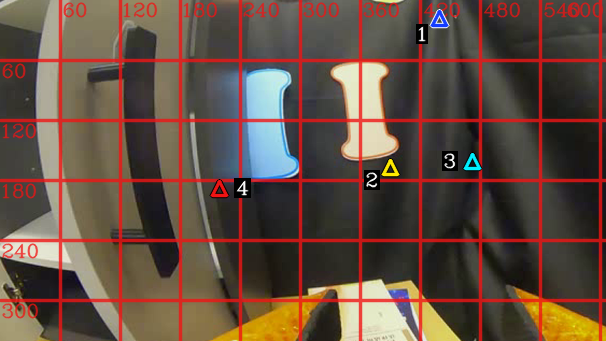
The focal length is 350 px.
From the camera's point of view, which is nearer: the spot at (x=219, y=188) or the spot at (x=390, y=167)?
The spot at (x=219, y=188) is nearer.
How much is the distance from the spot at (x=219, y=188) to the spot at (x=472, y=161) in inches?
Roughly 33.6 inches.
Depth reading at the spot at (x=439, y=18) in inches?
38.4 inches.
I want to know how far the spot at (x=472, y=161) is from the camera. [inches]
The camera is 38.7 inches from the spot at (x=472, y=161).
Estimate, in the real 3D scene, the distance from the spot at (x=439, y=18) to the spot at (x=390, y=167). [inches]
They're about 23.5 inches apart.
